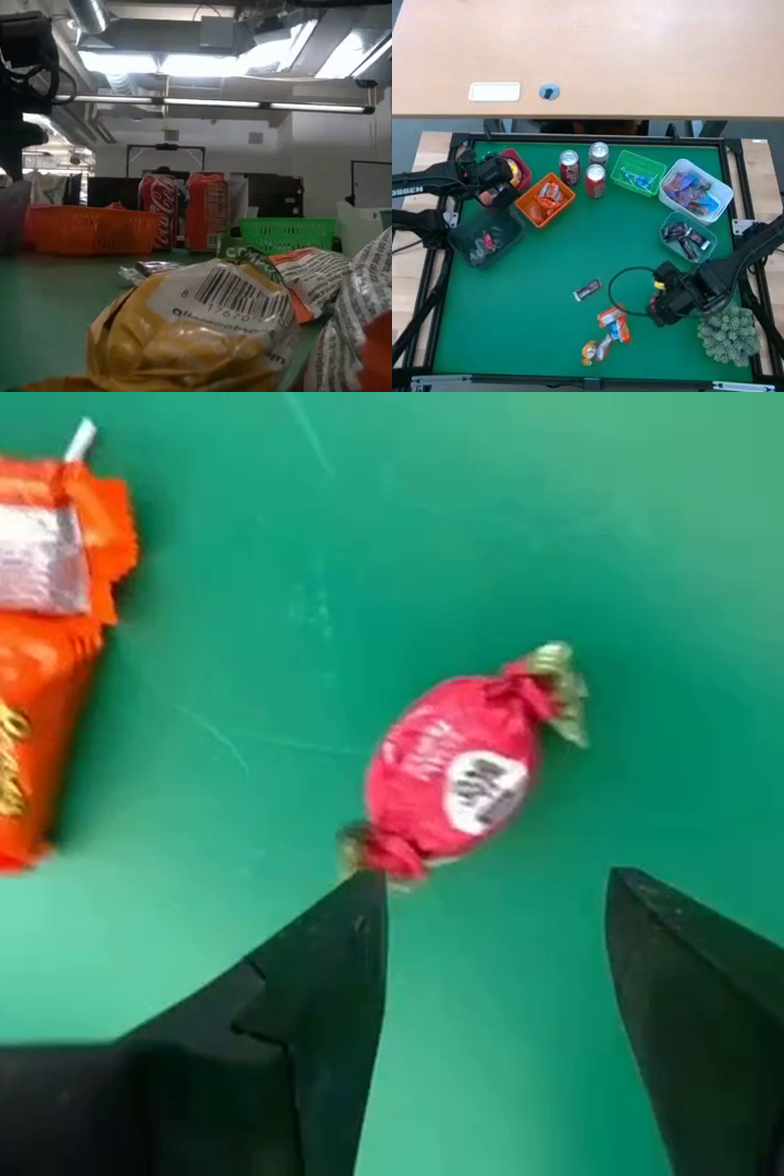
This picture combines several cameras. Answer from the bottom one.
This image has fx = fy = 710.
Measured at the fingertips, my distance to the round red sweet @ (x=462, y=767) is 4.1 centimetres.
